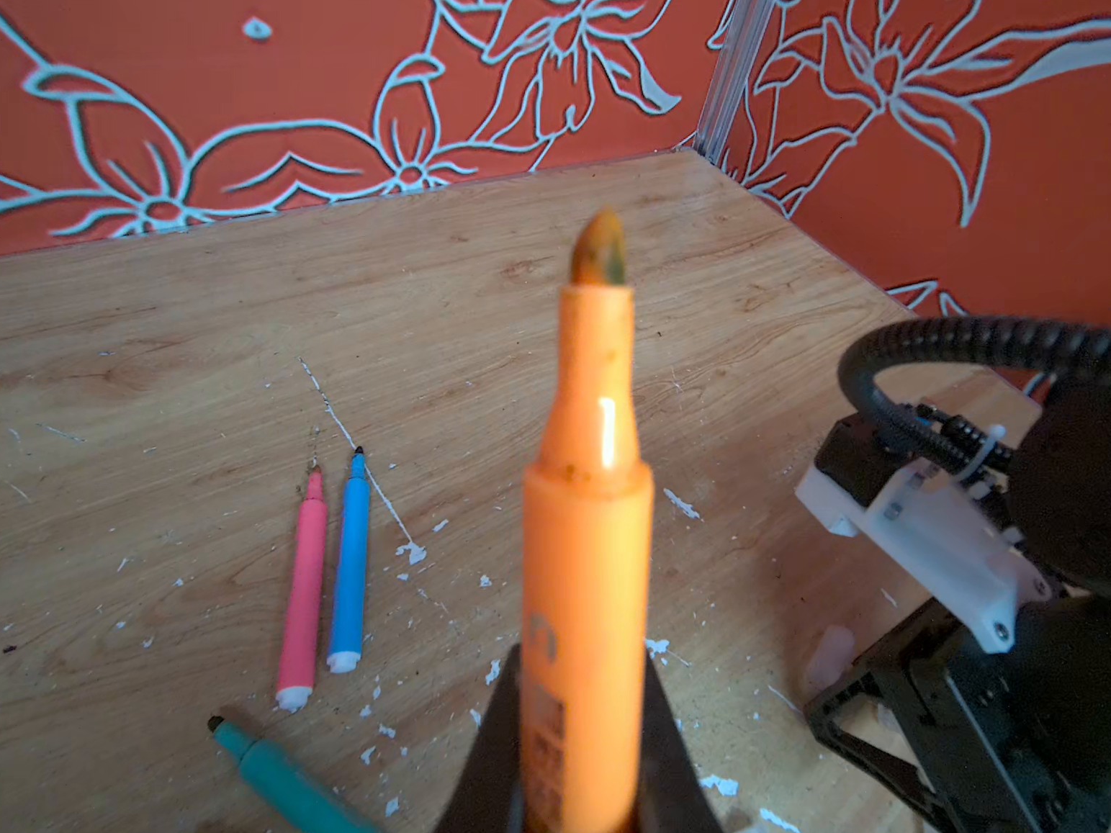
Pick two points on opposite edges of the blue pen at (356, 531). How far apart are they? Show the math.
True size: about 11.8 cm
Edges: (342, 673), (364, 455)
Apparent size = sqrt((364 - 342)^2 + (673 - 455)^2) = 219 px
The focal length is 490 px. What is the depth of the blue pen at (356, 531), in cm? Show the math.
Depth = focal length * true size / apparent size = 490 * 11.8 / 219 = 26.4 cm
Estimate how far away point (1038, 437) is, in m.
0.133
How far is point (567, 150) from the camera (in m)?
0.639
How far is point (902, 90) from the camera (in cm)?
53.7
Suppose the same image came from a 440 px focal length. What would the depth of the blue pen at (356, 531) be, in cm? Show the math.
Depth = focal length * true size / apparent size = 440 * 11.8 / 219 = 23.7 cm
